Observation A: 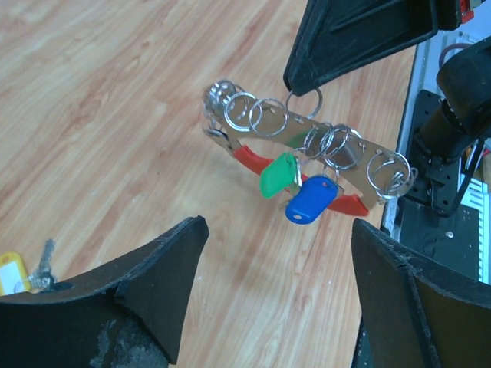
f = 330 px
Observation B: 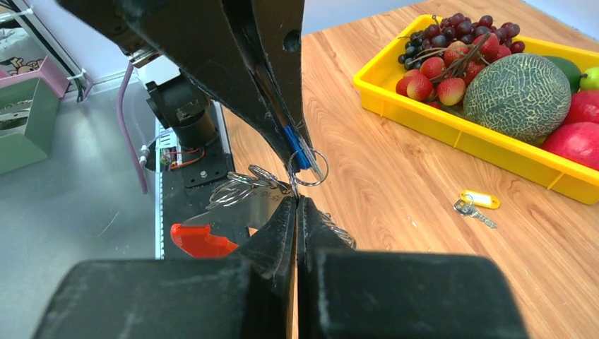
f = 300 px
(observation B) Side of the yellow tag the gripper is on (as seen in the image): left
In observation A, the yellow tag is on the left.
